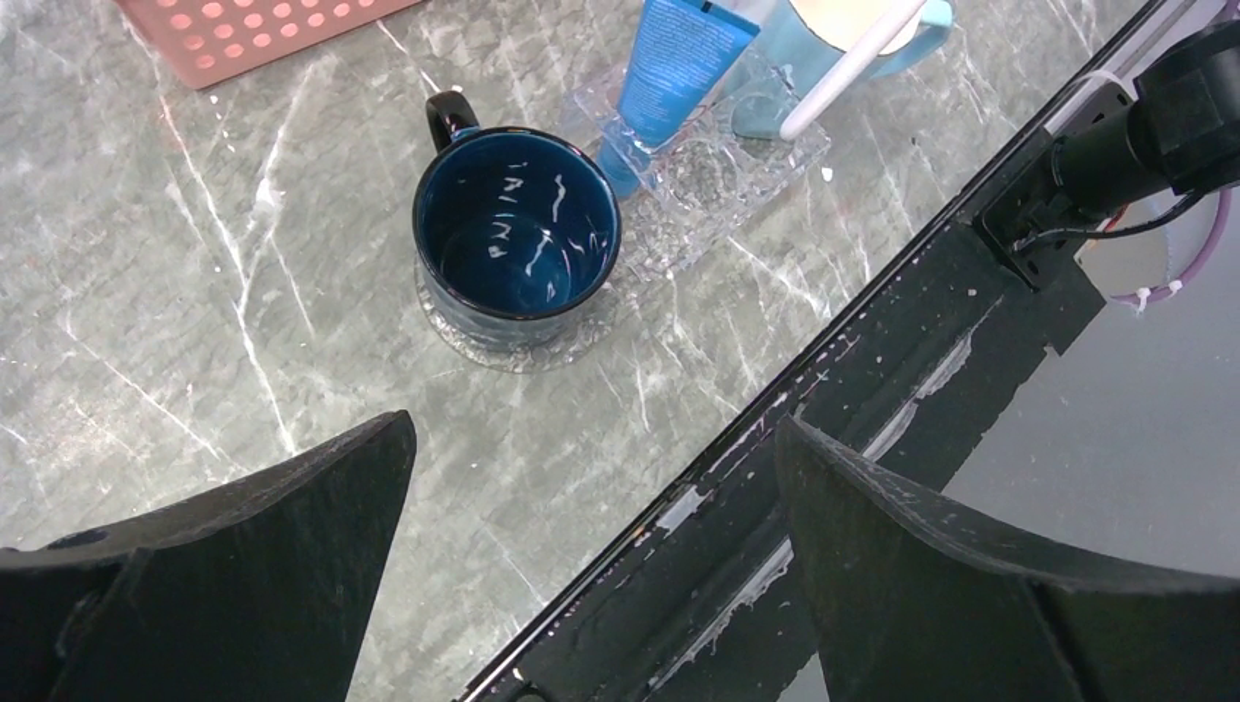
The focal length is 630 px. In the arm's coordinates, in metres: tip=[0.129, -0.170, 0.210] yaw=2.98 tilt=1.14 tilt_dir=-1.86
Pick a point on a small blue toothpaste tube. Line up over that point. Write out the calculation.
Small blue toothpaste tube: at (690, 43)
Where the gripper would land: (509, 469)
Error right in the picture ≈ 0.050 m
Error up in the picture ≈ 0.163 m
Picture right, in the arm's axes = (cos(yaw), sin(yaw)) = (cos(2.98), sin(2.98)) = (-0.987, 0.161)
Picture up, in the arm's axes = (-sin(yaw), cos(yaw)) = (-0.161, -0.987)
Move = error right * picture right + error up * picture up = 0.050 * (-0.987, 0.161) + 0.163 * (-0.161, -0.987) = (-0.076, -0.153) m
Goal = tip + move = (0.129, -0.170) + (-0.076, -0.153) = (0.053, -0.323) m
Length of the move = sqrt((-0.076)^2 + (-0.153)^2) = 0.171 m
Already lined up (within 0.02 m)? 0.171 >= 0.02, so no
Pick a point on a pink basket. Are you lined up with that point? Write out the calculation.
Pink basket: at (217, 37)
Where the gripper would land: (509, 469)
Error right in the picture ≈ -0.157 m
Error up in the picture ≈ 0.202 m
Picture right, in the arm's axes = (cos(yaw), sin(yaw)) = (cos(2.98), sin(2.98)) = (-0.987, 0.161)
Picture up, in the arm's axes = (-sin(yaw), cos(yaw)) = (-0.161, -0.987)
Move = error right * picture right + error up * picture up = -0.157 * (-0.987, 0.161) + 0.202 * (-0.161, -0.987) = (0.122, -0.225) m
Goal = tip + move = (0.129, -0.170) + (0.122, -0.225) = (0.251, -0.395) m
Length of the move = sqrt(0.122^2 + (-0.225)^2) = 0.256 m
Lined up (within 0.02 m)? 0.256 >= 0.02, so no
